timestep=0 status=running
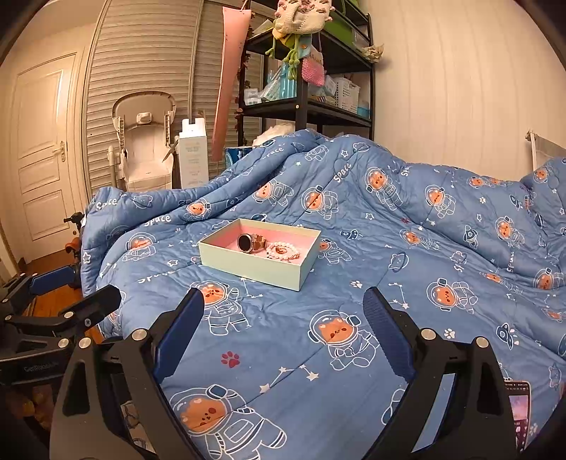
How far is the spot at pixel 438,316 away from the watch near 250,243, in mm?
The 3D distance between the spot at pixel 438,316 and the watch near 250,243 comes to 377 mm.
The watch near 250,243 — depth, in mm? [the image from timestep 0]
The camera sees the watch near 250,243 at a depth of 439 mm.
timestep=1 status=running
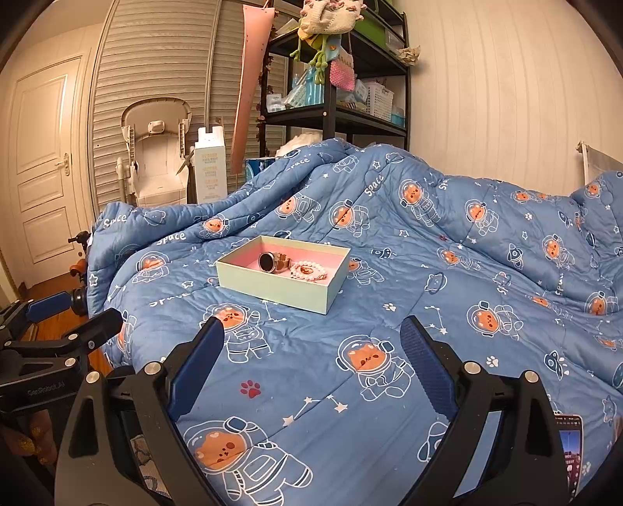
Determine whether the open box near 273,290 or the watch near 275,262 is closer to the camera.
In the depth comparison of the open box near 273,290 and the watch near 275,262, the closer one is the open box.
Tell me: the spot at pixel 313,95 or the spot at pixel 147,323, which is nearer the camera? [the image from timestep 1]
Of the two, the spot at pixel 313,95 and the spot at pixel 147,323, the one nearest the camera is the spot at pixel 147,323.
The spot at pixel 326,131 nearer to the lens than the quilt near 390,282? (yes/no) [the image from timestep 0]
no
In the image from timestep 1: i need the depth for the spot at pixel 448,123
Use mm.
The distance between the camera and the spot at pixel 448,123 comes out to 1111 mm.
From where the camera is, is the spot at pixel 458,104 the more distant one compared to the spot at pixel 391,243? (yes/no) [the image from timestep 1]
yes
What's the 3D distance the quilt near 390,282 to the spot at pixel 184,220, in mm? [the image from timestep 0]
The distance of the quilt near 390,282 from the spot at pixel 184,220 is about 510 mm.
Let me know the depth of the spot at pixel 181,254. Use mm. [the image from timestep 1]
The spot at pixel 181,254 appears at a camera distance of 474 mm.
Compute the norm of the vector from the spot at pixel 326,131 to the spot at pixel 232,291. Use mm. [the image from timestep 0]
Measured point to point, the spot at pixel 326,131 and the spot at pixel 232,291 are 1619 mm apart.
